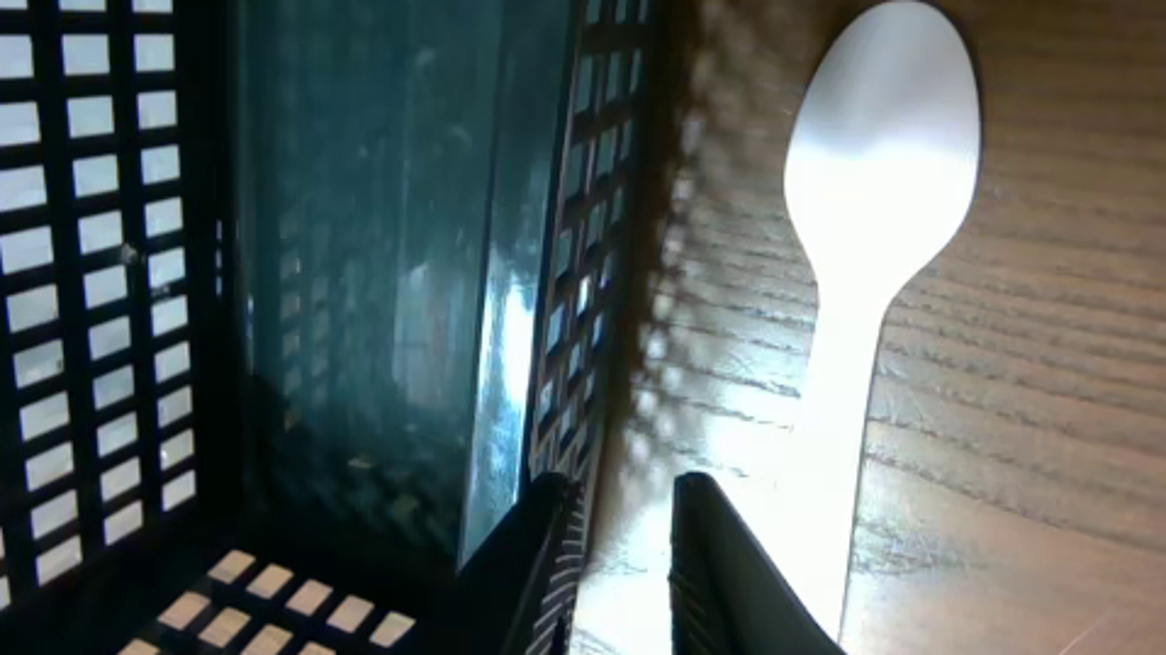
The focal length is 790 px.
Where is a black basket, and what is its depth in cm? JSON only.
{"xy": [118, 490], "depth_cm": 17.5}
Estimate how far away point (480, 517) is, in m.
0.135
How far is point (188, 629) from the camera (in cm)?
18.0
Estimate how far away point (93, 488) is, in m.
0.168
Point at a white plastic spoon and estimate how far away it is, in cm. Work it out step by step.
Location: (884, 140)
Edge pixels: (779, 502), (930, 8)
Apparent size = √((930 − 779)² + (502 − 8)²) = 517 px
True size ≈ 10.6 cm
Distance from the camera = focal length × true size / apparent size = 790 × 10.6 / 517 = 16.2 cm
